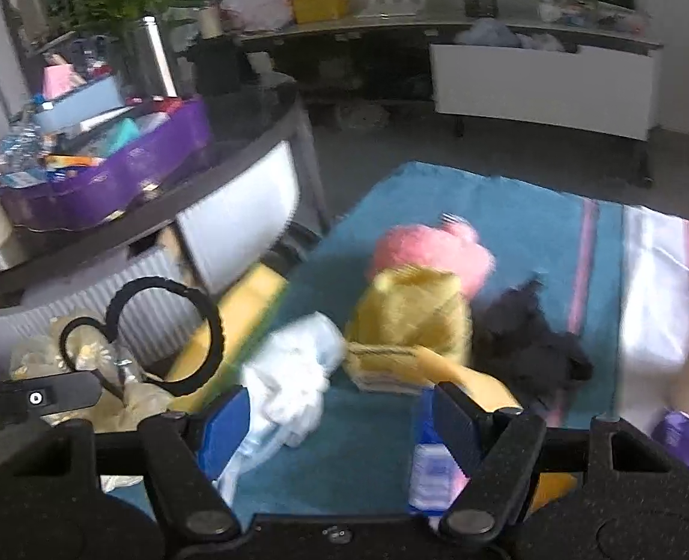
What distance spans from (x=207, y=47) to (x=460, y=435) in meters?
0.792

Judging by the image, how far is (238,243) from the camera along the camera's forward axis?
628 mm

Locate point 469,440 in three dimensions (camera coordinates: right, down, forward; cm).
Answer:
(2.9, 3.7, 9.6)

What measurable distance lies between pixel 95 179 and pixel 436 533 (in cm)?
44.6

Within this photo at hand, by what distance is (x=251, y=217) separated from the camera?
25.31 inches

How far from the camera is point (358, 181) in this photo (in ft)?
4.214

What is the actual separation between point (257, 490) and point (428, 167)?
0.385 m

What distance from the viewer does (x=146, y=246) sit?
53.3 cm

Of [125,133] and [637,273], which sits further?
[125,133]

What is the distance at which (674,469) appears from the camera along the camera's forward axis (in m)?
0.060

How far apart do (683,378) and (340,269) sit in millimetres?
280

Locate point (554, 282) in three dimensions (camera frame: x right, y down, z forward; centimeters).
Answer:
(16.7, 0.1, 33.2)

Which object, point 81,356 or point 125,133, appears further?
point 125,133

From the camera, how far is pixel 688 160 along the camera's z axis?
1.126m

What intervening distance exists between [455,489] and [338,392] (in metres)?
0.125

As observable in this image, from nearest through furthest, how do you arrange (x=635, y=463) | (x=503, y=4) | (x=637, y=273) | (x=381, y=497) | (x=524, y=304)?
(x=635, y=463) → (x=381, y=497) → (x=524, y=304) → (x=637, y=273) → (x=503, y=4)

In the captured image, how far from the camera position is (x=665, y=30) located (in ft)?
3.178

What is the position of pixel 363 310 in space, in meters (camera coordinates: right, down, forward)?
(0.013, 0.020, 0.298)

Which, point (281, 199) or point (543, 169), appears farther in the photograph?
point (543, 169)

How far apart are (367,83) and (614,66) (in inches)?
30.82

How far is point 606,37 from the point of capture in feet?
2.792

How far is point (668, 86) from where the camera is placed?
1.086m

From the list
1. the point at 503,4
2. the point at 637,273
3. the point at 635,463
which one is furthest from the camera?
the point at 503,4
